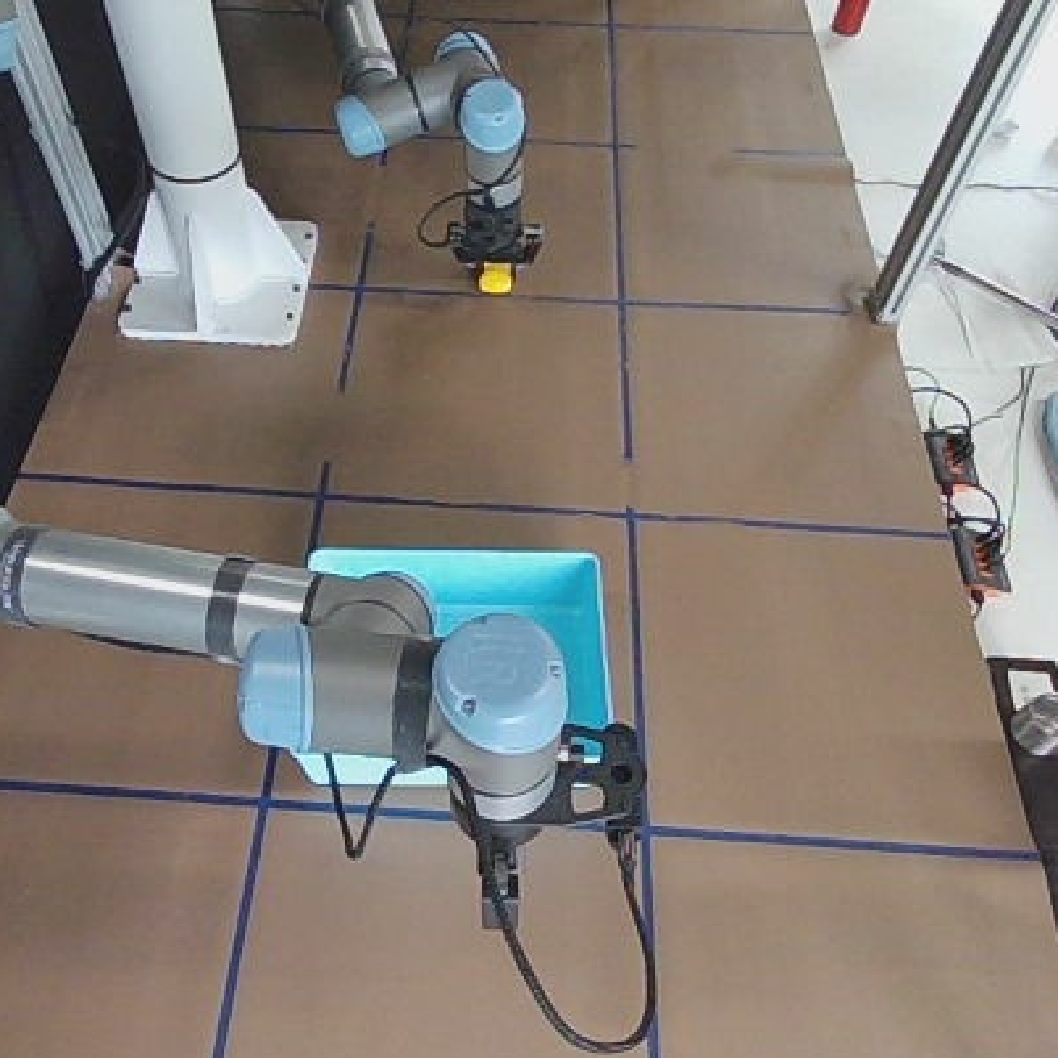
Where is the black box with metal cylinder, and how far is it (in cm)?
(1043, 719), 108.6 cm
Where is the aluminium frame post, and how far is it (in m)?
(1017, 35), 1.087 m
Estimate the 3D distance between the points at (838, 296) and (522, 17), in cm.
94.3
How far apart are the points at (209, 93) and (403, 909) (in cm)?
97.6
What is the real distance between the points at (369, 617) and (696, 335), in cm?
96.3
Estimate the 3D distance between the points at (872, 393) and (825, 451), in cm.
13.5
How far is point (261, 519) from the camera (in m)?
1.232
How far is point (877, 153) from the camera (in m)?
1.858
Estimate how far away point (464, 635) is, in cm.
55.5
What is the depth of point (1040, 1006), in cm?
91.1
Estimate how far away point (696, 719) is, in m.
1.079
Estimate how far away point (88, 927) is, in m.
0.955
